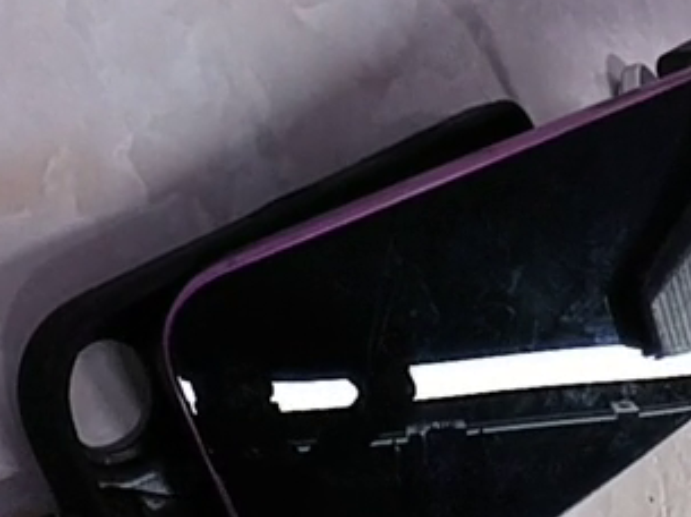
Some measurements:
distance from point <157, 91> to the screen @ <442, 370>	0.065 meters
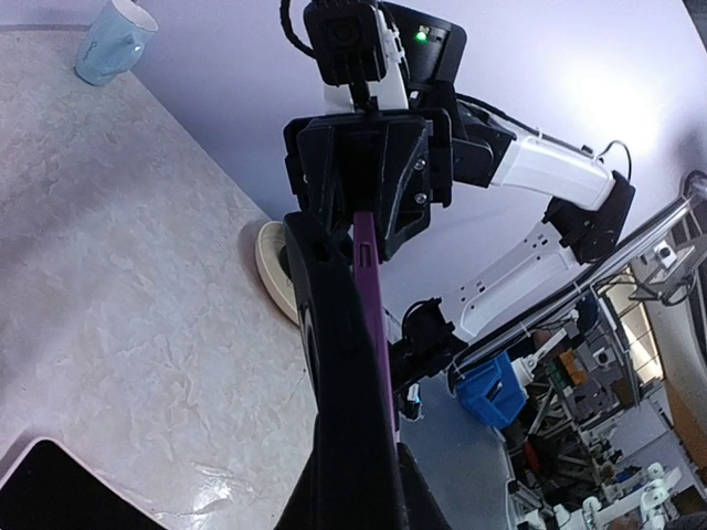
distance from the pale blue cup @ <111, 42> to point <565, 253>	0.681 meters
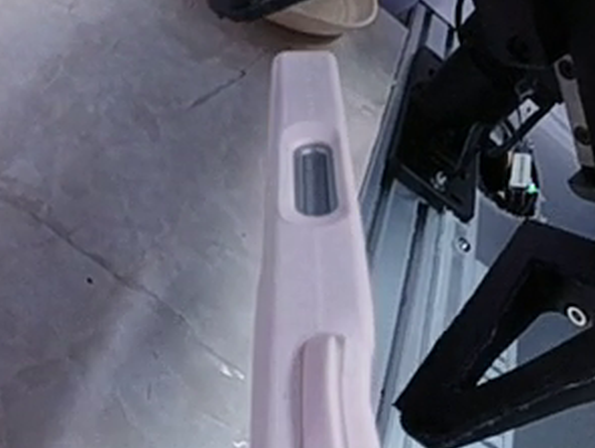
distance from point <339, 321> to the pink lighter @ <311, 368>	0.007 meters
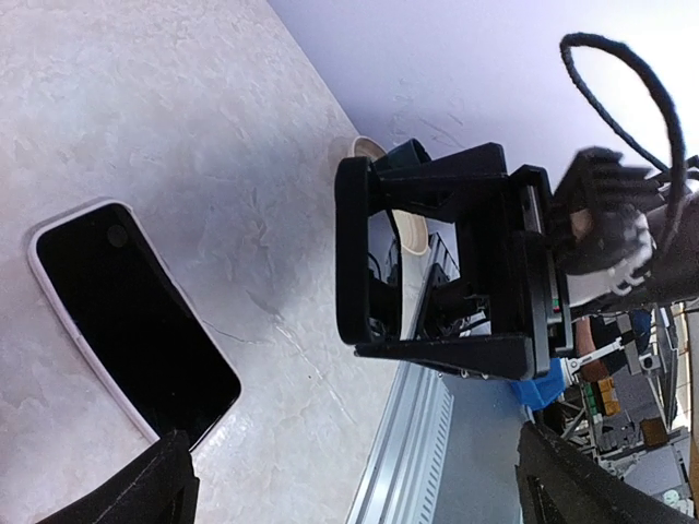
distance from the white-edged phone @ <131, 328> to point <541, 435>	0.199 meters
